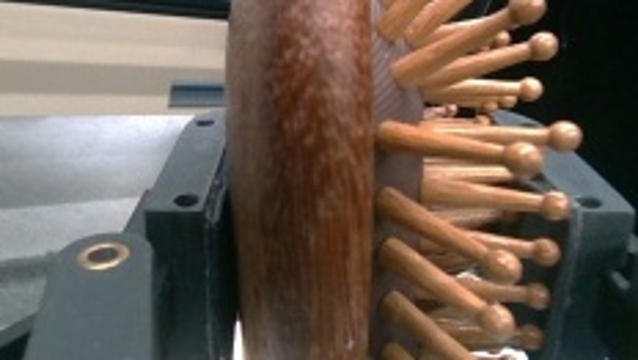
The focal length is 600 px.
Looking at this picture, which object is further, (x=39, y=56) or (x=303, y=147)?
(x=39, y=56)

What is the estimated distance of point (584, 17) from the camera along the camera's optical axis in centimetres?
133.5

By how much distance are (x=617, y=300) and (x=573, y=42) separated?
144.2 centimetres

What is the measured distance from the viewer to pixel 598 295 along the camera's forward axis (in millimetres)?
82

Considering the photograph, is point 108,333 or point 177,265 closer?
point 108,333

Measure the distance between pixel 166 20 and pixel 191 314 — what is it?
1340 millimetres

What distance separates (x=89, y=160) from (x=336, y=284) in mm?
1835

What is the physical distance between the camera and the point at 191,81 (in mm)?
1447

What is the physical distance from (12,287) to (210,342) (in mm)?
1373

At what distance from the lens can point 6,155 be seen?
1.684 meters

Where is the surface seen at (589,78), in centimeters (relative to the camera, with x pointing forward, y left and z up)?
(134.6, -61.1, 23.1)

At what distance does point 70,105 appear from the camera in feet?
4.344

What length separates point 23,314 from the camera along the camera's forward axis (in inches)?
48.37

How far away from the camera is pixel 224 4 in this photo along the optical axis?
3.353 feet

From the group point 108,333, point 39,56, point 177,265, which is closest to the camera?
point 108,333

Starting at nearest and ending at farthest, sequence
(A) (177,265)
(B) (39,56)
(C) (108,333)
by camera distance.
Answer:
(C) (108,333) → (A) (177,265) → (B) (39,56)

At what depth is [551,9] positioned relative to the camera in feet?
4.516

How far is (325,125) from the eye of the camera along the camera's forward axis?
0.217 feet

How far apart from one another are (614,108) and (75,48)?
118.0cm

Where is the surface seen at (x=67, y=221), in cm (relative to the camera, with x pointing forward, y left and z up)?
(150.8, 63.8, -10.3)

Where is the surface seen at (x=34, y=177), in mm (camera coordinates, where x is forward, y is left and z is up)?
(1627, 786, 9)
